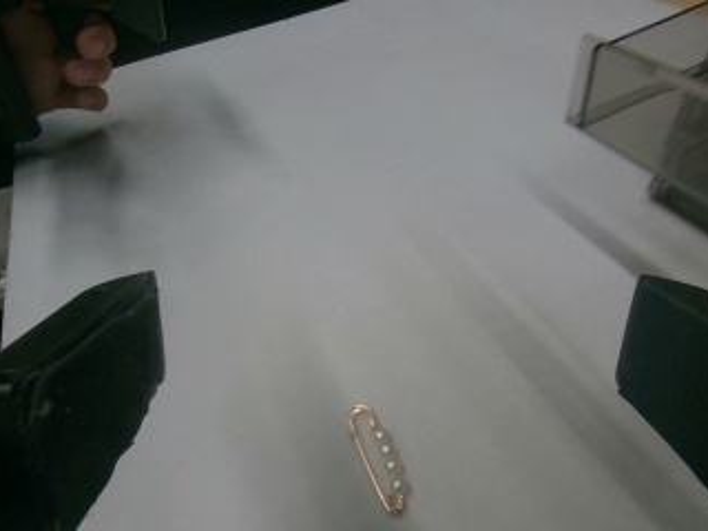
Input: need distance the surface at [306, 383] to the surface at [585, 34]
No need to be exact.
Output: Roughly 346 millimeters.
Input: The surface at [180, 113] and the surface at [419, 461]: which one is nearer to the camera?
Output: The surface at [419, 461].
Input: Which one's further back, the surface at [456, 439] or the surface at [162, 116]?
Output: The surface at [162, 116].
